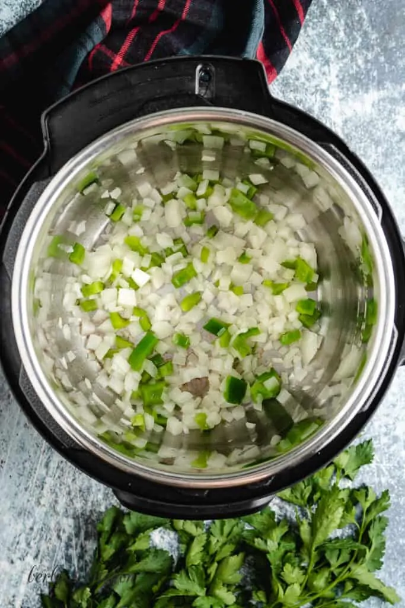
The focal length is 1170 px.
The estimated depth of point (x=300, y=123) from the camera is 72 cm.
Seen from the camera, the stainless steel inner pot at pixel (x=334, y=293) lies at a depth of 79 cm.
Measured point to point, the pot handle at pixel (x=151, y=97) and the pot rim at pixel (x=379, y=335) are 20 cm apart.
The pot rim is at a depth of 71 cm.
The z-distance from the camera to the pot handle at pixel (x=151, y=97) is 72 cm.
